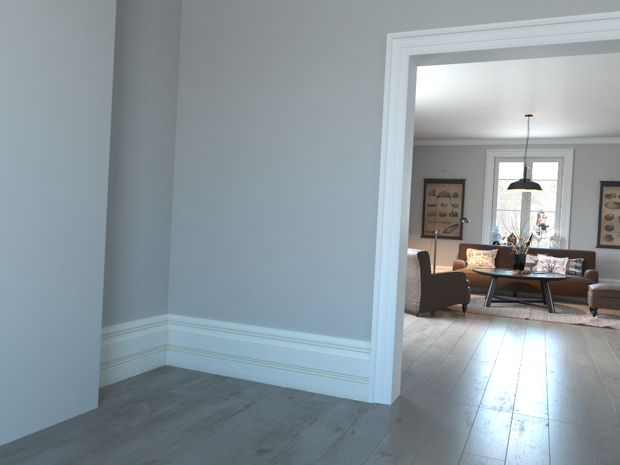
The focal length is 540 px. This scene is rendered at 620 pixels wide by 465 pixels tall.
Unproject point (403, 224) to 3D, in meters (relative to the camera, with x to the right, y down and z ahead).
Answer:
(0.57, -0.02, 3.25)

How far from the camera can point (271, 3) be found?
3.54 m

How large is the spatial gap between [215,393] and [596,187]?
825 cm

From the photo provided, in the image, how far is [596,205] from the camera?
30.1 feet

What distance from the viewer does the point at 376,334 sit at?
10.5ft

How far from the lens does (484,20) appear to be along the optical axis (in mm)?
3004

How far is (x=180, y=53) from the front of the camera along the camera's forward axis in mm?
3822

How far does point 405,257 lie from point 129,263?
5.80 ft

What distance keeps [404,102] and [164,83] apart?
166 centimetres

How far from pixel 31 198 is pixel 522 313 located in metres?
6.20

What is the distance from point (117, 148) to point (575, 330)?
5.19 meters

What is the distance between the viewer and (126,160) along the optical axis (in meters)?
3.39

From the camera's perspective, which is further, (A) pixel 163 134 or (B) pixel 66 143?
(A) pixel 163 134

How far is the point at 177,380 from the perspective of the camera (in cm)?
345

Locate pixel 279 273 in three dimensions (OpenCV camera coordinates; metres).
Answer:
(-0.20, 0.29, 3.50)

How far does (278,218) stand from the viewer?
3503 millimetres

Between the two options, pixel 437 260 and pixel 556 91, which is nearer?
pixel 556 91

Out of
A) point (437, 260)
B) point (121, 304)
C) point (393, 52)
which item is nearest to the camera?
point (393, 52)

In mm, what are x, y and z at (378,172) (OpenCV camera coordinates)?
(411, -339, 3240)

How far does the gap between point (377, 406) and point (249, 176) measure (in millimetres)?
1664

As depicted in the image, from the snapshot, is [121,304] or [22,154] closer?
[22,154]

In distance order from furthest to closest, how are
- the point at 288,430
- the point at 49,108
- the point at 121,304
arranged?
the point at 121,304
the point at 288,430
the point at 49,108

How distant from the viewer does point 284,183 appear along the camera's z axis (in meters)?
3.49
